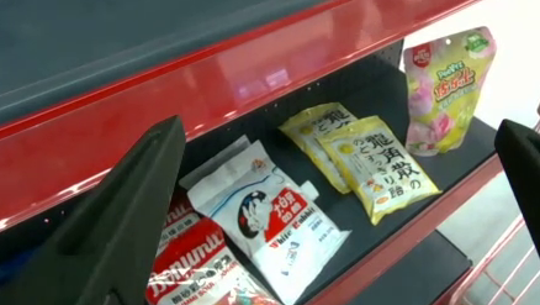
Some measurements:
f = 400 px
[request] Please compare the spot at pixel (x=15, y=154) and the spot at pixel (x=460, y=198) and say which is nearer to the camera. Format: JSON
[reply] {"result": "spot at pixel (x=15, y=154)"}
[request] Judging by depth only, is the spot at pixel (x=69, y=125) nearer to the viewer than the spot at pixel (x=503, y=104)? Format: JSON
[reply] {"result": true}
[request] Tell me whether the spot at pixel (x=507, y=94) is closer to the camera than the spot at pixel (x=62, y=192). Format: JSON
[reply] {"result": false}
